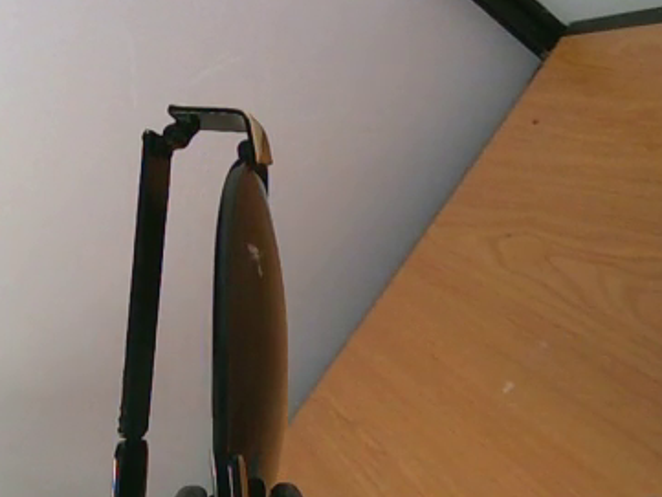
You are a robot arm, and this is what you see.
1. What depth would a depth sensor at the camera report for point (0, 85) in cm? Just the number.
61.3
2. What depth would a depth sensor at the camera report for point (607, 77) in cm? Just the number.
58.8
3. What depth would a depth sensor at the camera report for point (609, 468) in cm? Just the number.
38.1
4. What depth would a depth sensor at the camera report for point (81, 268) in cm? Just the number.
66.7
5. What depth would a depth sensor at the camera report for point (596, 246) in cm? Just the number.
48.7
